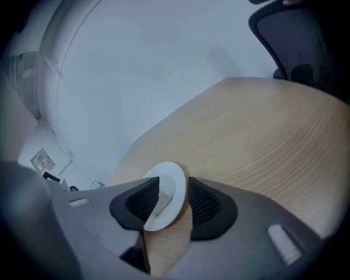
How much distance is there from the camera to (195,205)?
0.074m

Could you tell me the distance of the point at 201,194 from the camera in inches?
2.62

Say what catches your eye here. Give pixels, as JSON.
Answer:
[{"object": "plate", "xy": [174, 178]}]
